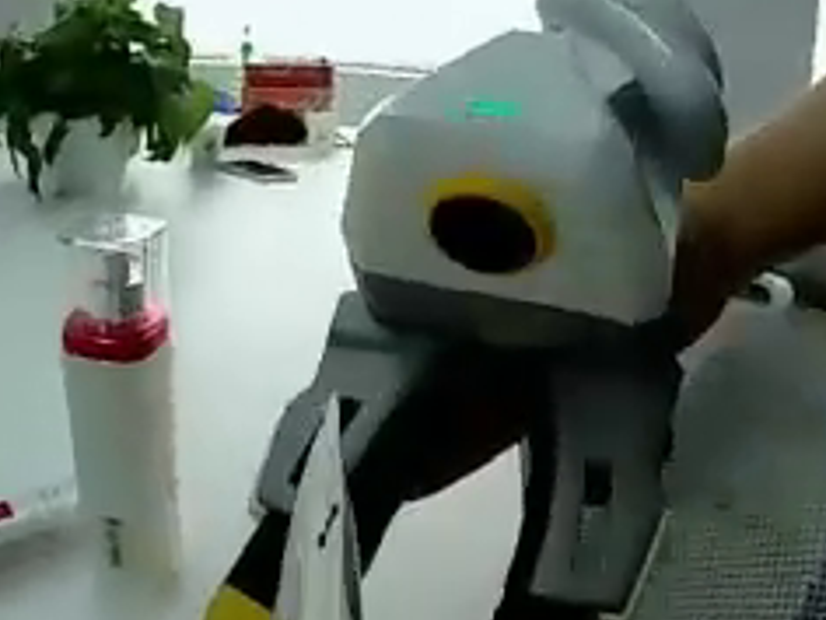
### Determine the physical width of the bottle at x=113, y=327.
4.2 centimetres

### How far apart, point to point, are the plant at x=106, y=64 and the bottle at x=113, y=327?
79.7 centimetres

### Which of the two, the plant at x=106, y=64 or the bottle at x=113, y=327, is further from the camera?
The plant

